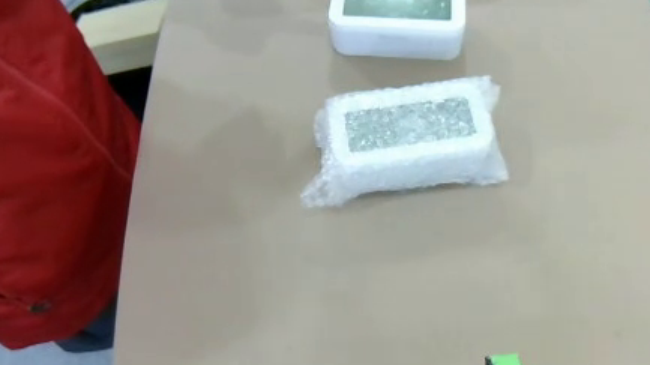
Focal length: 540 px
Ignore everything else; how wide is the bubble-wrapped clock near (413, 135)? (in inches) Digits only.
Answer: 3.5
What does the bubble-wrapped clock near (413, 135) measure lengthwise? (in inches) Digits only.
Answer: 5.8
Depth of the bubble-wrapped clock near (413, 135) from the viewer? (in inches) Digits only.
Answer: 17.6
How far off is the bare white clock near (398, 17) from whoever took this picture? (in inches) Digits only.
Answer: 20.1
